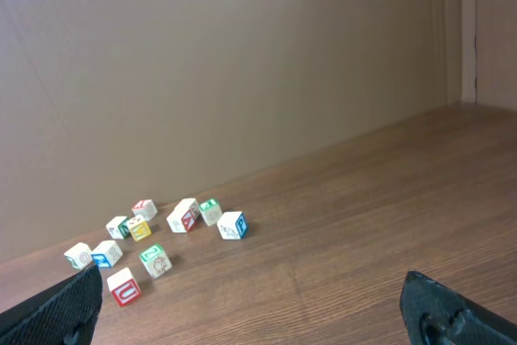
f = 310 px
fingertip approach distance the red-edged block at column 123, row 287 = 22.6 cm
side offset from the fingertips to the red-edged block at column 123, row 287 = 16.5 cm to the left
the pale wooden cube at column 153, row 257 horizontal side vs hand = left
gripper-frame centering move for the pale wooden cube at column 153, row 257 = 13.8 cm to the left, then 21.6 cm down
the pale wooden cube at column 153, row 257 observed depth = 43.1 cm
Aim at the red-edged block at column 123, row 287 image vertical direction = down
